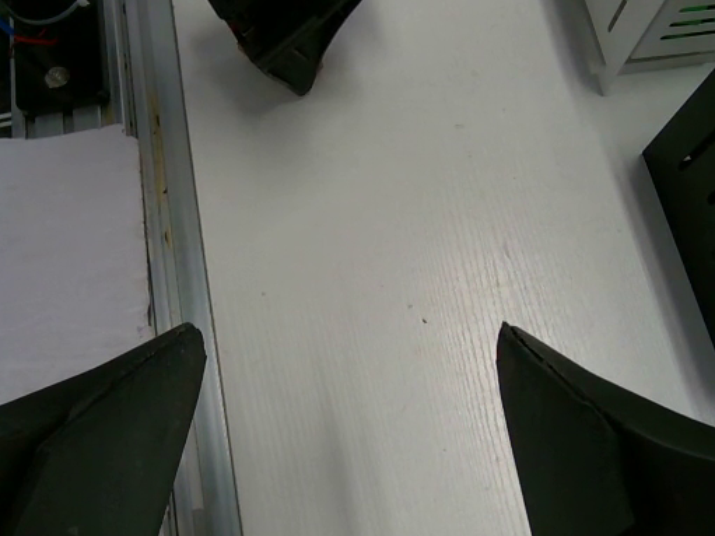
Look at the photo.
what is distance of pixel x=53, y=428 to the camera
8cm
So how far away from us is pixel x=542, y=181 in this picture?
40cm
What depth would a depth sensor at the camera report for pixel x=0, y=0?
42cm
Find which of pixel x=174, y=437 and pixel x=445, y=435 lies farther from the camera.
pixel x=445, y=435
